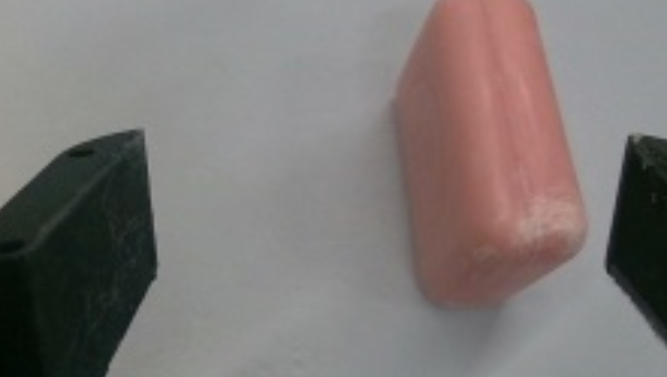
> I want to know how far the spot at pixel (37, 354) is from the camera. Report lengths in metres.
0.07 metres.
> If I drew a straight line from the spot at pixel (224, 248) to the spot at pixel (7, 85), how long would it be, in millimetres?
85 millimetres.
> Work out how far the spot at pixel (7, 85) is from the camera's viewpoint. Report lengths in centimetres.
20 centimetres.
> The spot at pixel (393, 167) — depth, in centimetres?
21 centimetres.
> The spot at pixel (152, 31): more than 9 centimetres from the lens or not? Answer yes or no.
Yes.
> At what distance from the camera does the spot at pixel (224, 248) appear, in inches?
7 inches.
